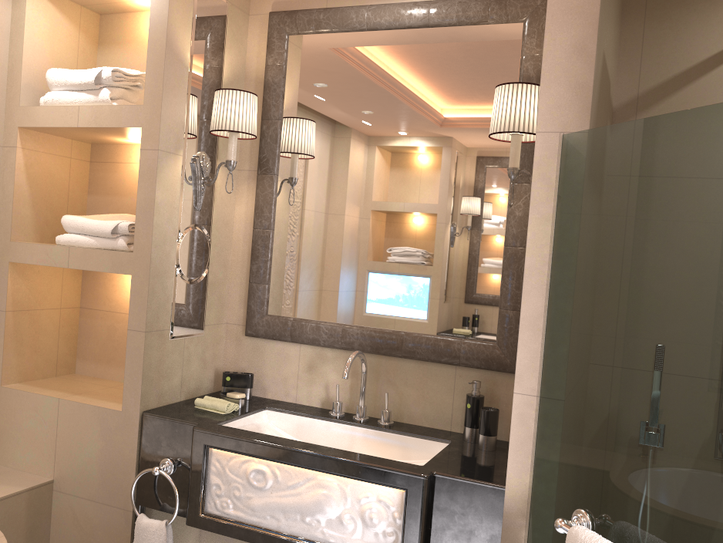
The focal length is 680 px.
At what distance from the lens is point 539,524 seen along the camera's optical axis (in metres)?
3.07

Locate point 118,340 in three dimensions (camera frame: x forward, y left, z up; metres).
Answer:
(2.93, 1.04, -0.30)

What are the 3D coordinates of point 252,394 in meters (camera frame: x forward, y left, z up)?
(2.82, 0.45, -0.51)

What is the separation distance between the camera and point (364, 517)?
2053 millimetres

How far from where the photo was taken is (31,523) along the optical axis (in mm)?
2498

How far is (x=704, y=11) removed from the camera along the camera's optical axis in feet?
7.12

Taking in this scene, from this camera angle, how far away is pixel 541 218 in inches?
64.5

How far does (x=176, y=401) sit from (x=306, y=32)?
4.98 feet

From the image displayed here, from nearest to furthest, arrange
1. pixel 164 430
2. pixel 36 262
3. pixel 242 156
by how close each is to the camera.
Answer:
1. pixel 164 430
2. pixel 36 262
3. pixel 242 156

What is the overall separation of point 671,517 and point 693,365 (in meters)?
0.77

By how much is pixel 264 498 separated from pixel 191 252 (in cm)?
96

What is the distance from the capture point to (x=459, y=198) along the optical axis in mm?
2459

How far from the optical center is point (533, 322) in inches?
64.8

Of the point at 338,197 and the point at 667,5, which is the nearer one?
the point at 667,5

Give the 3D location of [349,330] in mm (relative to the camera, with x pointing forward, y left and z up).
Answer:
(2607, 45, -225)

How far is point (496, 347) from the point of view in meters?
2.39

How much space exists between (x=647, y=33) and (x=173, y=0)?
161 cm

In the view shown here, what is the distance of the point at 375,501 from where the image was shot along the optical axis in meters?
2.04

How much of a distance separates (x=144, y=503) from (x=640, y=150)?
123 inches

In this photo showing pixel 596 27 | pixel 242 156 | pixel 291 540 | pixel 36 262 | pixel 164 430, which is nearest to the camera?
pixel 596 27

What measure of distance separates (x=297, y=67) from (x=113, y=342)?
1399mm

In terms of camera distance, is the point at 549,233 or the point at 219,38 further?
the point at 219,38

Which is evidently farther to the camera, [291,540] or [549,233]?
[291,540]
